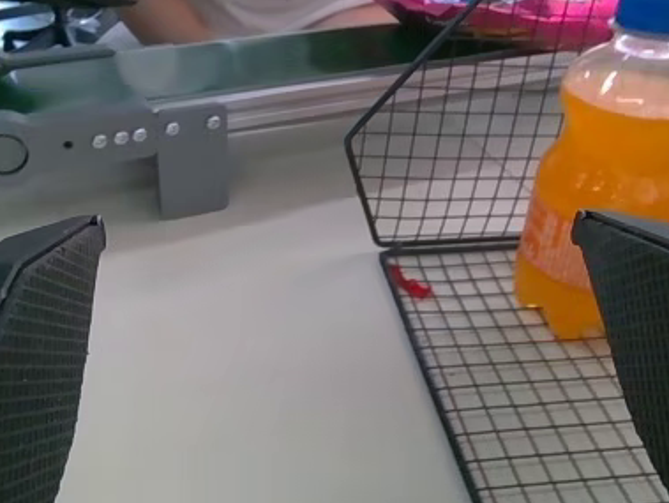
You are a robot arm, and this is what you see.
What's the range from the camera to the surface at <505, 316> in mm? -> around 351 mm
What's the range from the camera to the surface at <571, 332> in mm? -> around 333 mm
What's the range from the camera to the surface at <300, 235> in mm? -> around 395 mm
